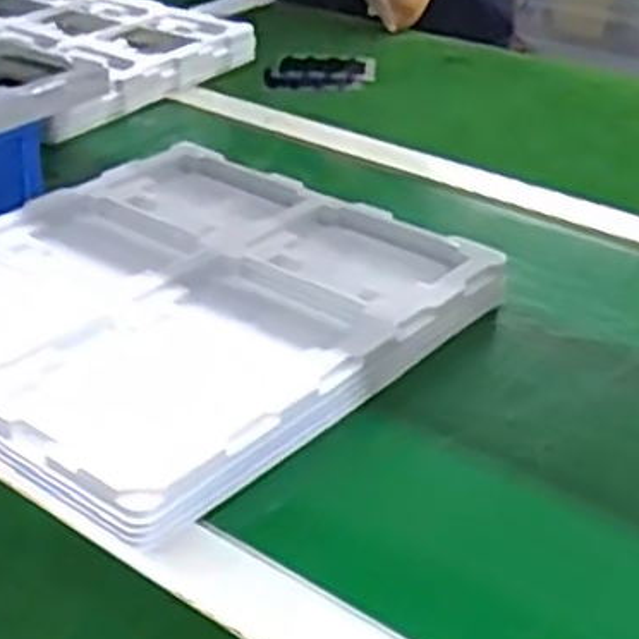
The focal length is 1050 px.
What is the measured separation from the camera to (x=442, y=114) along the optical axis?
0.965m

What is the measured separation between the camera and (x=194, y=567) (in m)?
0.444

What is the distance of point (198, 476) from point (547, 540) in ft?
0.562

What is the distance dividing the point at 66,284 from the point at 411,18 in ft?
2.105

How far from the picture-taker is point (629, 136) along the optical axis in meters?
0.937

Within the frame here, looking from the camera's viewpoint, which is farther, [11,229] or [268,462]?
[11,229]

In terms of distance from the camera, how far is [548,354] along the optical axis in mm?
624

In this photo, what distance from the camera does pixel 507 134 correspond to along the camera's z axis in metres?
0.941

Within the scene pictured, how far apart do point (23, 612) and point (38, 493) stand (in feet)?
0.207

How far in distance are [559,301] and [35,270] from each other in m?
0.323

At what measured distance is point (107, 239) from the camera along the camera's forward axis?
646 mm

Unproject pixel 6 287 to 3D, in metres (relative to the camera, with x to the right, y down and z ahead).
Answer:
(-0.179, -0.018, 0.585)

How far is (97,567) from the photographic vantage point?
43.6 cm

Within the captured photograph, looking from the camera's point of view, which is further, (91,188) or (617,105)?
(617,105)

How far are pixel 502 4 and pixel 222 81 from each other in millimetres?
482

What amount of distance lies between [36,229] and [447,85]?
488 mm

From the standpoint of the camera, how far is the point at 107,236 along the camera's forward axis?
0.650m

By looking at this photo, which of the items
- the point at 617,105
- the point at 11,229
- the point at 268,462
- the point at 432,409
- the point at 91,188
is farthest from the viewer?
the point at 617,105

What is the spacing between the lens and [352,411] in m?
0.551

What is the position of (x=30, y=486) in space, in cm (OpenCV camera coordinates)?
(-13.3, 7.7, 46.5)

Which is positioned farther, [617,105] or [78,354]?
[617,105]

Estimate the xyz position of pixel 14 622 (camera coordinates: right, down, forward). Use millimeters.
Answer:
(-125, 124, 411)

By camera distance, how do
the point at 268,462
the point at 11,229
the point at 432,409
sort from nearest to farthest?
the point at 268,462, the point at 432,409, the point at 11,229
